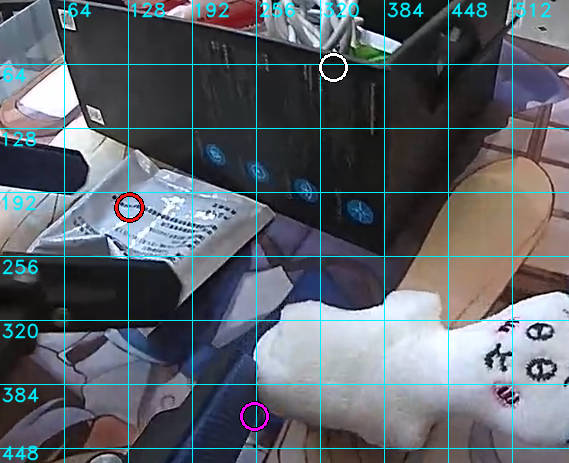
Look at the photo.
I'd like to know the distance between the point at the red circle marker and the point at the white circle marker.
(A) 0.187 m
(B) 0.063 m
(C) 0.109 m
(C)
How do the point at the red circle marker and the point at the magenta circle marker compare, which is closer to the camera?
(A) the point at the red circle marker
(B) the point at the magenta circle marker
(B)
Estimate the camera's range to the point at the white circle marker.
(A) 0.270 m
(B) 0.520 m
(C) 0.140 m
(C)
